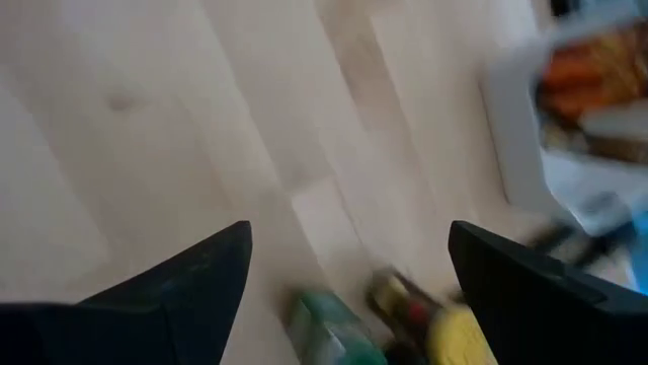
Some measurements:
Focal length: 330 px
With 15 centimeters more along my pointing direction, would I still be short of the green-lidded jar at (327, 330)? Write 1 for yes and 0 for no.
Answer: 0
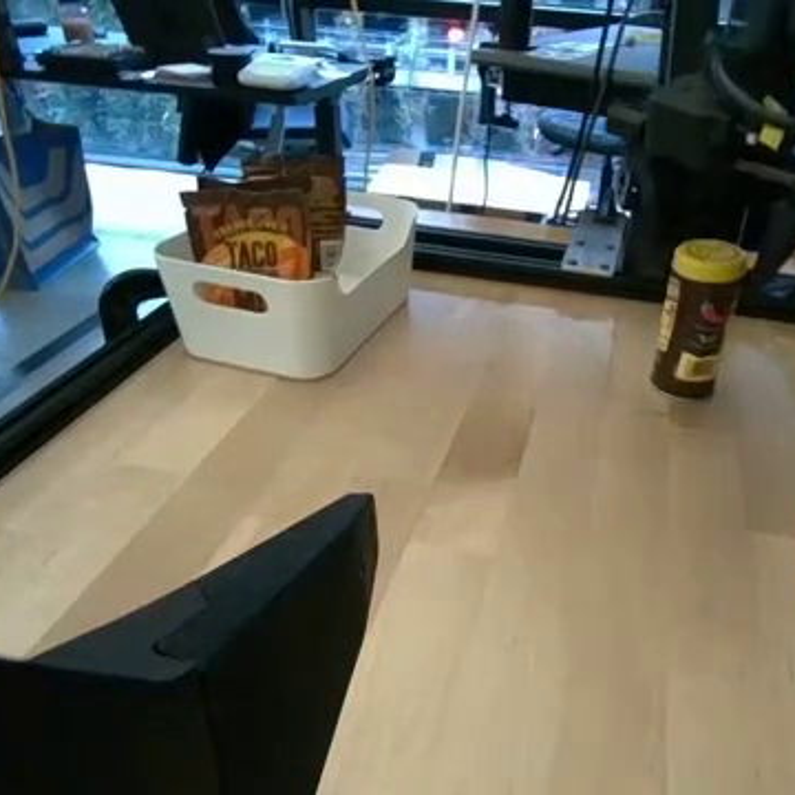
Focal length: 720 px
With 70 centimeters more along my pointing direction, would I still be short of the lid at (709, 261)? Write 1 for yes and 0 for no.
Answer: 0
